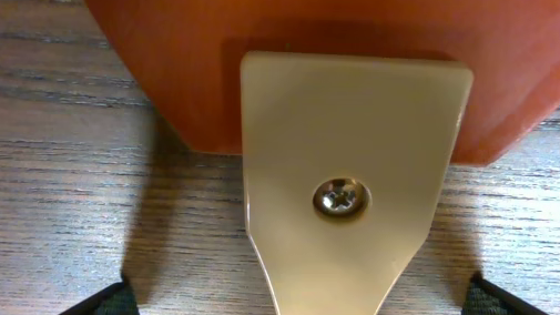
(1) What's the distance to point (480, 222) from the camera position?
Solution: It's roughly 8.1 centimeters from the lens.
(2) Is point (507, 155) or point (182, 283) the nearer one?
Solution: Point (507, 155) is in front.
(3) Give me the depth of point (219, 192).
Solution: It's 8.2 centimeters away.
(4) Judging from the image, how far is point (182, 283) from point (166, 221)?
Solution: Best guess: 2.0 centimeters.
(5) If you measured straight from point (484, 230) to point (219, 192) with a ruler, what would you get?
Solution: They're about 6.3 centimeters apart.
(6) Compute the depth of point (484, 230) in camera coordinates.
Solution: 8.2 centimeters or so.
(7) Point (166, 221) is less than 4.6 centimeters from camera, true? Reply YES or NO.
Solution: NO
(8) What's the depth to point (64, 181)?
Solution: Approximately 8.3 centimeters.
